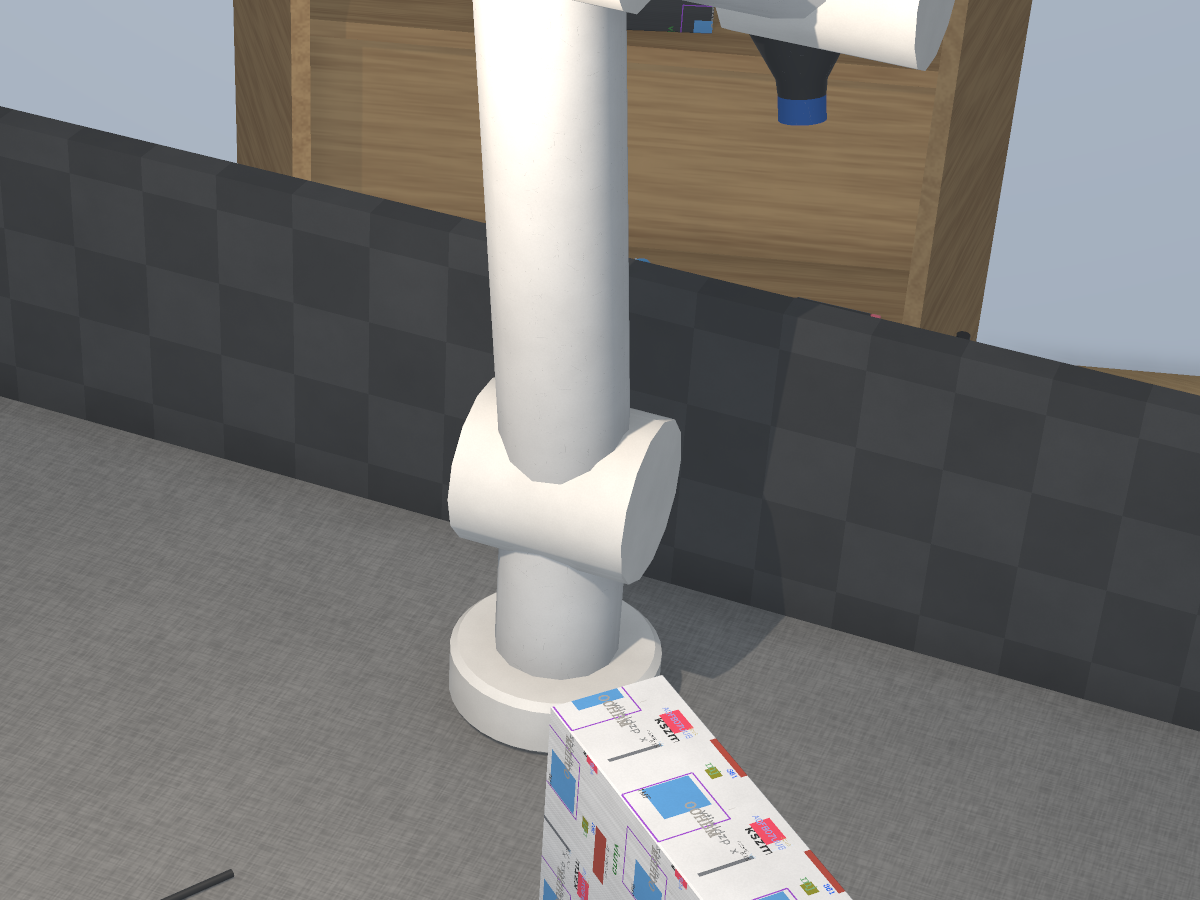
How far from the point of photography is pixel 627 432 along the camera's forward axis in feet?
4.156

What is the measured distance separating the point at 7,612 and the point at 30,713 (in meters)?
0.094

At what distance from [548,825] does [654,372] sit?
13.57 inches

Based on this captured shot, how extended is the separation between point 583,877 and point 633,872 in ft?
0.190

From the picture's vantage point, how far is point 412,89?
2.365 metres

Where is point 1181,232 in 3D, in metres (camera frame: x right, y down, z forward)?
(0.799, -0.299, 3.373)

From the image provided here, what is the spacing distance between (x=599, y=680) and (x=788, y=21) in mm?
388

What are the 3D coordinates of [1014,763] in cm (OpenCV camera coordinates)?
(22.9, 17.3, 135.5)

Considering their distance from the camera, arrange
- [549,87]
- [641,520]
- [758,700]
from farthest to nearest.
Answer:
[758,700], [641,520], [549,87]

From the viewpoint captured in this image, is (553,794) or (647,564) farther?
(647,564)

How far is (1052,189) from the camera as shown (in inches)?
131.98

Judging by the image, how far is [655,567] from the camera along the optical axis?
1.474 metres

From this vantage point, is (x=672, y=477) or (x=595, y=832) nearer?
(x=595, y=832)

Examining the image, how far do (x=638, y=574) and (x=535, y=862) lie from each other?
161 mm

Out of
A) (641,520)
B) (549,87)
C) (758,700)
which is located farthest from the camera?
(758,700)

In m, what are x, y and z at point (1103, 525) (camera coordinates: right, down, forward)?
(0.275, 0.041, 1.343)

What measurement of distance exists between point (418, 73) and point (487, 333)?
3.190ft

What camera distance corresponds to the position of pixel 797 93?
1.489 meters

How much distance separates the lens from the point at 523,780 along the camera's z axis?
131.9 centimetres

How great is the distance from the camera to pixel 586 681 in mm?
1337

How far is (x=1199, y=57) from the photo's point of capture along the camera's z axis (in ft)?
10.606

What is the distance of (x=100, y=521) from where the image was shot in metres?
1.496
